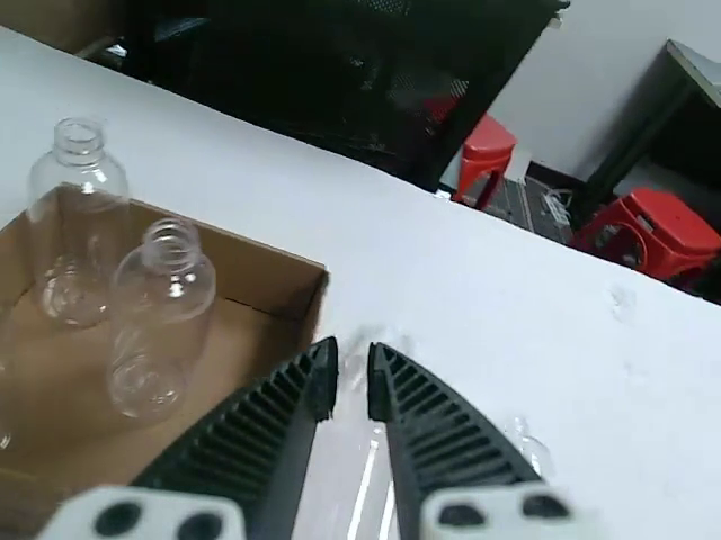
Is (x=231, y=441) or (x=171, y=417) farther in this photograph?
(x=171, y=417)

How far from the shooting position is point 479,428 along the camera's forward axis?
9.6cm

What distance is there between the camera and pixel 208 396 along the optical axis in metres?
0.323

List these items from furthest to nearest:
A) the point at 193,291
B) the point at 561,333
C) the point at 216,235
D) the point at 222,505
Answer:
the point at 561,333 > the point at 216,235 > the point at 193,291 > the point at 222,505

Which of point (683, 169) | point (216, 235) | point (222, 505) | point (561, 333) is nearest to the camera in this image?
point (222, 505)

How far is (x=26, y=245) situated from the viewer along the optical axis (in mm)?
317

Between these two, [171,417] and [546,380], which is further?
[546,380]

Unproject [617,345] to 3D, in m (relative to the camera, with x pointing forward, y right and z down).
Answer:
(0.518, 0.251, 0.077)

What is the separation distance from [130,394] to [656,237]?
174.4cm

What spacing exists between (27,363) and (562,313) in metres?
0.457

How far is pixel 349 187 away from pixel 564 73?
176.1cm

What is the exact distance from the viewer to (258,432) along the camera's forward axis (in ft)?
0.315

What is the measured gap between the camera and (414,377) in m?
0.117

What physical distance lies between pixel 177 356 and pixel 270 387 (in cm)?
18.1

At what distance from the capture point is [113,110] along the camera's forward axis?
494 mm

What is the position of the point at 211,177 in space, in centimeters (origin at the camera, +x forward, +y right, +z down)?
(48.0, -15.0, -8.8)

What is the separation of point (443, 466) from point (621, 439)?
414 mm

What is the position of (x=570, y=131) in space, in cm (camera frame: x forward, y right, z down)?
(212.5, 83.4, -58.2)

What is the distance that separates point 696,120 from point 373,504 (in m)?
2.082

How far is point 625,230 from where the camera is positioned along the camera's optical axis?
1.731 metres

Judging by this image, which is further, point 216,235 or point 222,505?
point 216,235

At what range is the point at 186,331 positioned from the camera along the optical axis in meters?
0.257

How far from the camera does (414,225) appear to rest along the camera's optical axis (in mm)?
531
